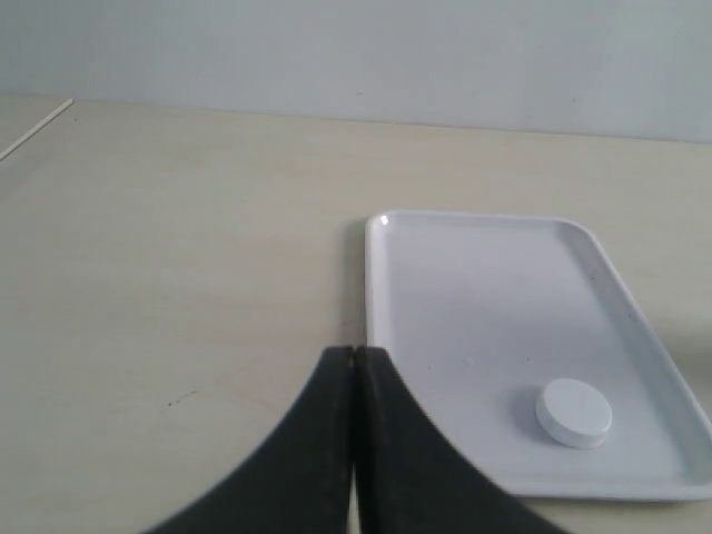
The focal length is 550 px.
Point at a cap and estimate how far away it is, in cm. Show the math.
Position in the image: (573, 412)
Edges: (561, 443), (587, 383)
Apparent span = sqrt((587 - 561)^2 + (443 - 383)^2) = 65 px
True span: about 4.0 cm
Depth = focal length * true span / apparent span = 550 * 4.0 / 65 = 33.8 cm
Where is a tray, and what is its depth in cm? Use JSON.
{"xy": [491, 302], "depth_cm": 41.3}
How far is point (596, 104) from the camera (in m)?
0.669
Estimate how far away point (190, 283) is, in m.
0.417
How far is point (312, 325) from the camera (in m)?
0.384
